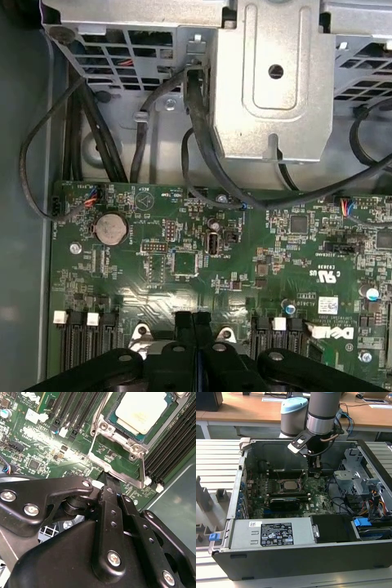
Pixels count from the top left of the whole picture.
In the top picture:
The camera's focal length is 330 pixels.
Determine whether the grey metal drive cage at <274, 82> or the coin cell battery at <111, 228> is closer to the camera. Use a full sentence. Looking at the grey metal drive cage at <274, 82> and the coin cell battery at <111, 228>, what sits nearer the lens is the grey metal drive cage.
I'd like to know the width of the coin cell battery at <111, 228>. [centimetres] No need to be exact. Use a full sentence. Edge to edge, the coin cell battery at <111, 228> spans 2 centimetres.
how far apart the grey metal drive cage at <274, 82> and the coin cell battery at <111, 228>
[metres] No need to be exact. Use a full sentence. From the grey metal drive cage at <274, 82> to the coin cell battery at <111, 228> it is 0.13 metres.
